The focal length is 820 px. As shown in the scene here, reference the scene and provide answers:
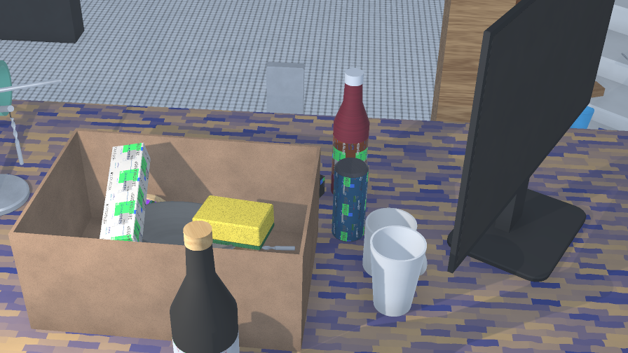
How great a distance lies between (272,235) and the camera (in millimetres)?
1327

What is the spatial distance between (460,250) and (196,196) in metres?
0.447

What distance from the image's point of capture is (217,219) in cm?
113.8

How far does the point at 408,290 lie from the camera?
3.794ft

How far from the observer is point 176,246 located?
3.416 feet

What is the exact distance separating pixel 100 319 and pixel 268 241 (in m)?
0.304

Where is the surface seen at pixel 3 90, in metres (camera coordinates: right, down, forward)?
(-0.489, -0.137, 1.296)

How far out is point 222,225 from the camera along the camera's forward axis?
1132 mm

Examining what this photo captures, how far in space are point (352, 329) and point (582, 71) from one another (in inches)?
22.80

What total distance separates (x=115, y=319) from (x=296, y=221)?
1.109ft

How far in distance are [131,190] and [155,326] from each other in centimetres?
18.9

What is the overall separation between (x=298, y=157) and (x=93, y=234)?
359 millimetres

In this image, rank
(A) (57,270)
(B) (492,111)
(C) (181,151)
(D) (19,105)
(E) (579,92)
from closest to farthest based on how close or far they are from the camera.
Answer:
(B) (492,111), (A) (57,270), (C) (181,151), (E) (579,92), (D) (19,105)

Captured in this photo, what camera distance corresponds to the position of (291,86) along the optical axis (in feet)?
9.332

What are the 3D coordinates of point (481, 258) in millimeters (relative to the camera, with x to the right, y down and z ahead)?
(262, 128, 1285)

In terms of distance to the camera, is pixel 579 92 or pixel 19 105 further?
pixel 19 105

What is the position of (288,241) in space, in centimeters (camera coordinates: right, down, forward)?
(-4.1, 10.5, 131.5)

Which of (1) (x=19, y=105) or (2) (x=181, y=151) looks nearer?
(2) (x=181, y=151)

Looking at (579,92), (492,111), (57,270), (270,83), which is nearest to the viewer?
(492,111)

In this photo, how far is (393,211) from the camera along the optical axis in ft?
4.150

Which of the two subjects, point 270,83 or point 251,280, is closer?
point 251,280

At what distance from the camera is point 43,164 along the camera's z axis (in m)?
1.484

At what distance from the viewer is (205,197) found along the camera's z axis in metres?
1.312
